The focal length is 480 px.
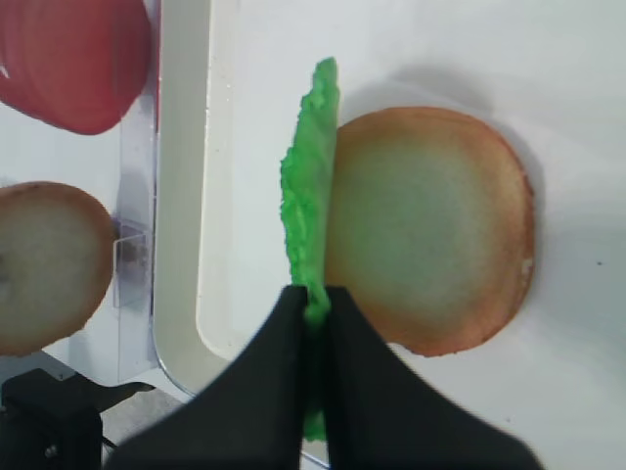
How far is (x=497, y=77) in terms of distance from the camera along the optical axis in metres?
0.175

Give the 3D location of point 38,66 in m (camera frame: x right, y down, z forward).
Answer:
(-0.113, -0.063, 0.196)

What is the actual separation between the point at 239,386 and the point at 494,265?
120 mm

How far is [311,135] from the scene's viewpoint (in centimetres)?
11.2

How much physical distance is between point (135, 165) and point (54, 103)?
0.084 meters

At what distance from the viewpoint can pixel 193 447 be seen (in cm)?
5.5

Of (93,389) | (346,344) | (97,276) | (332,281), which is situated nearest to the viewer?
(346,344)

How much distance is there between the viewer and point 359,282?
0.195m

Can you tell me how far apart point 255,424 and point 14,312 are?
0.236 m

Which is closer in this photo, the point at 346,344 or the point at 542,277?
the point at 346,344

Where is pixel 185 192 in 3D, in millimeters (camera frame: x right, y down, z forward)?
(-69, -15, 254)

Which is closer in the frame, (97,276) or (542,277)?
(542,277)

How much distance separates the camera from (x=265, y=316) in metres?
0.253

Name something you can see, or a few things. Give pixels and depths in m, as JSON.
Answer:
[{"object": "green lettuce leaf", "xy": [308, 196], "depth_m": 0.108}]

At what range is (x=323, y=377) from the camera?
10.9cm

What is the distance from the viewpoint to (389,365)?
0.081 metres

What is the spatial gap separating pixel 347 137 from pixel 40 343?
0.672ft

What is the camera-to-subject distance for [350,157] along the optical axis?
18.8 cm
